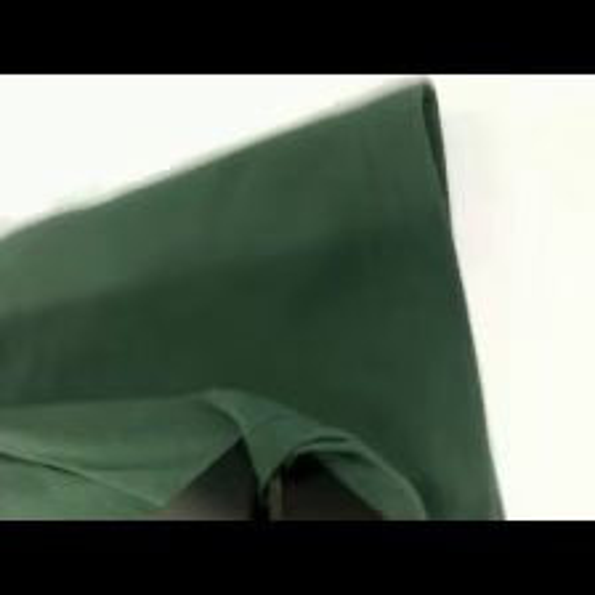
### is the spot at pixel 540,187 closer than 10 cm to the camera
No.

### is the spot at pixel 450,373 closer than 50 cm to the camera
Yes.

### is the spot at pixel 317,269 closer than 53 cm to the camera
Yes.

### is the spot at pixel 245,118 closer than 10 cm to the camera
No.

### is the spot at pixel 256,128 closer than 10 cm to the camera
No.

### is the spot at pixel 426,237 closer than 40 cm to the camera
Yes.

